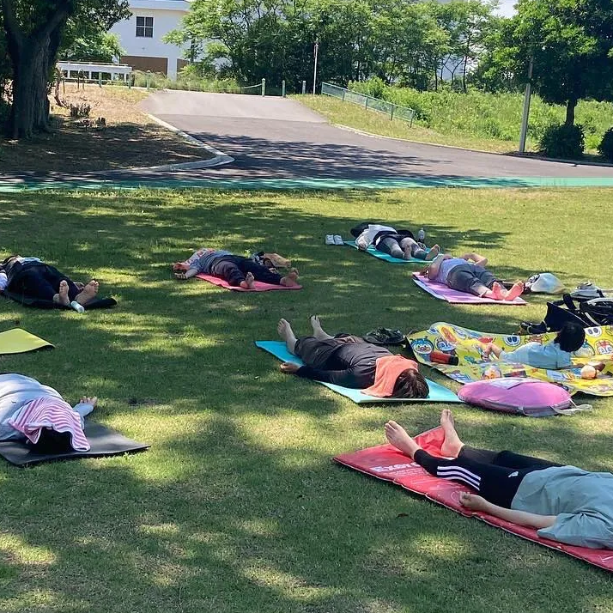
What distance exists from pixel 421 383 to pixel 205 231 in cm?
840

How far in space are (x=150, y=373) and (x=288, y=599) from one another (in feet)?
12.3

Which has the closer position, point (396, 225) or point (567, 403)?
point (567, 403)

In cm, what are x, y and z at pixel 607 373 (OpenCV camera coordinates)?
(237, 53, 878)

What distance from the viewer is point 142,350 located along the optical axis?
897 cm

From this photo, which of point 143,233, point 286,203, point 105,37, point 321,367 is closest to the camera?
point 321,367

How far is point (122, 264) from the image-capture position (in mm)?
12833

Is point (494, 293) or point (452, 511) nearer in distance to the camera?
point (452, 511)

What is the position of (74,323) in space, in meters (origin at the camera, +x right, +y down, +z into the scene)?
(-2.02, 0.14, 9.83)

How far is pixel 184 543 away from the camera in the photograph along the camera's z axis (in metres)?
5.30

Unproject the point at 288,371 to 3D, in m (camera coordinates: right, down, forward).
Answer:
(-0.14, 0.48, 8.48)

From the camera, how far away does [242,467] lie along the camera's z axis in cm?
635

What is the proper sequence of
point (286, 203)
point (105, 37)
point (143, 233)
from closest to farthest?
point (143, 233), point (286, 203), point (105, 37)

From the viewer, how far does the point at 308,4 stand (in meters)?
62.7

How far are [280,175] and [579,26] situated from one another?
15.1m

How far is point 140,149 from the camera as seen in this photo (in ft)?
91.6

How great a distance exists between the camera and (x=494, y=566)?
17.1 feet

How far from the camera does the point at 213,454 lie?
655 cm

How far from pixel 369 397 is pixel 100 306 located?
144 inches

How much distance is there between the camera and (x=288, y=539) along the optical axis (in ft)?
17.7

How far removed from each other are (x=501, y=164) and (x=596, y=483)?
26.3 metres

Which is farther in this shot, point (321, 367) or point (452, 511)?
point (321, 367)

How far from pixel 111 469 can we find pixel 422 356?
3315 millimetres
